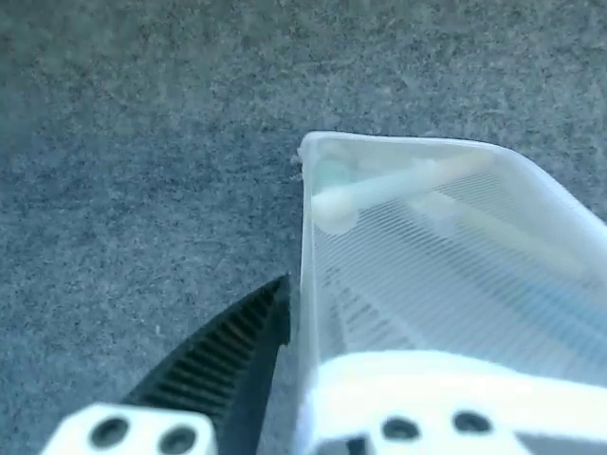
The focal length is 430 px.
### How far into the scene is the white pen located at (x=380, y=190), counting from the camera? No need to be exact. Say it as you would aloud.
two hundred sixty-three millimetres

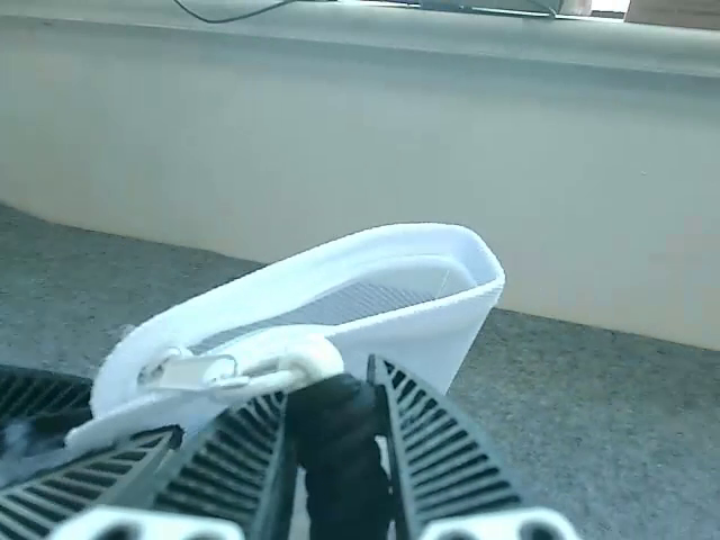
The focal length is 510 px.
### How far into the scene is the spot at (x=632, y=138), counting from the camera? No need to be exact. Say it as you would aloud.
four hundred fifty-nine millimetres

